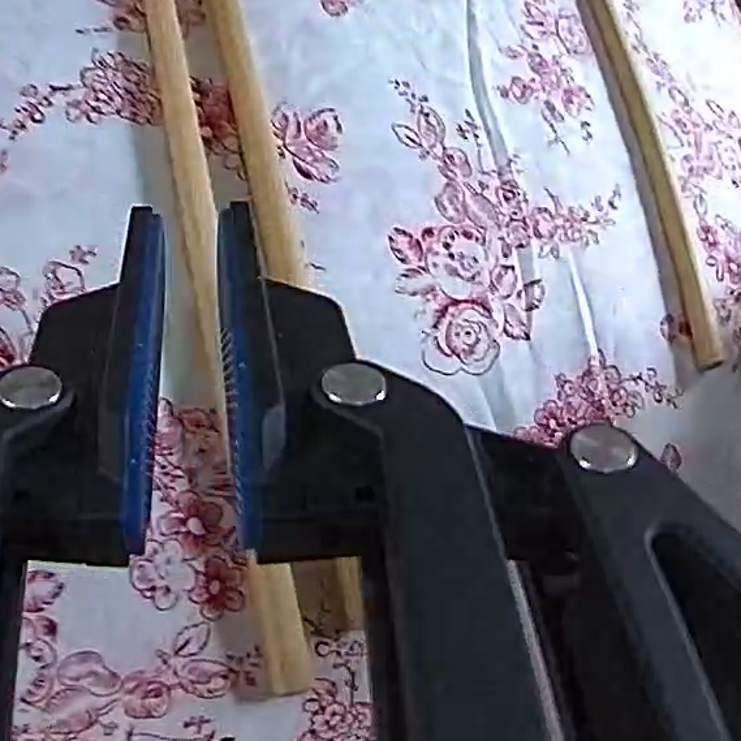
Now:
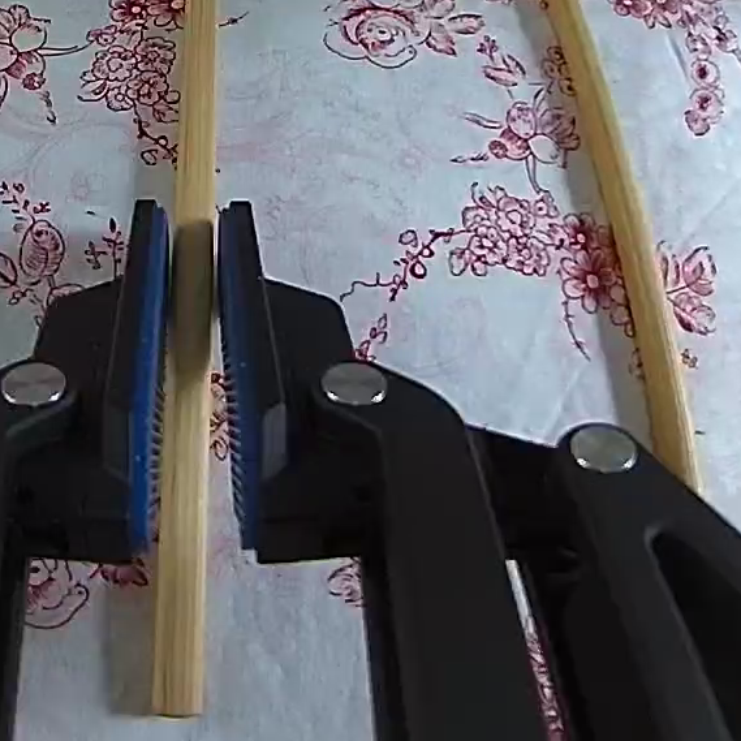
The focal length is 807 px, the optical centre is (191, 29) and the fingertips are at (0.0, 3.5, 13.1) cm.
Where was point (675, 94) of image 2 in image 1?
out of view
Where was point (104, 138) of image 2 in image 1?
out of view
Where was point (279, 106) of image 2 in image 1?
out of view
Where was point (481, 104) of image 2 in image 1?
out of view
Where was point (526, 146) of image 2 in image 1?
[149, 21]
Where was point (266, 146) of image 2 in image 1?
out of view
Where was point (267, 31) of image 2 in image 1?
out of view
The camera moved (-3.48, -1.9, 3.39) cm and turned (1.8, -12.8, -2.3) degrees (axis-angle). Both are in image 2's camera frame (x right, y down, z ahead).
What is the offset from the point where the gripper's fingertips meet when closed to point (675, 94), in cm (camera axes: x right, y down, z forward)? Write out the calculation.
Same point in image 1: out of view, so can't triangulate
Depth by eye ≈ 16.2 cm
Right of the camera ≈ 11.2 cm
Down from the camera ≈ 1.5 cm
From the fingertips = (right, down, depth) - fingertips = (11.2, 1.5, 16.2) - (0.0, 3.5, 13.1) = (11.2, -2.0, 3.1) cm
Would the fingertips close on that exact spot? no
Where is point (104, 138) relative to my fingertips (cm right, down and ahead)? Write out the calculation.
Same point in image 1: out of view, so can't triangulate
Depth by eye ≈ 14.0 cm
Right of the camera = (x - centre x) × depth / focal length = (104 - 191) × 14.0 / 807 = -1.5 cm
Down from the camera = (y - centre y) × depth / focal length = (138 - 29) × 14.0 / 807 = 1.9 cm
From the fingertips = (right, down, depth) - fingertips = (-1.5, 1.9, 14.0) - (0.0, 3.5, 13.1) = (-1.5, -1.6, 0.9) cm
Would the fingertips close on that exact spot? maybe
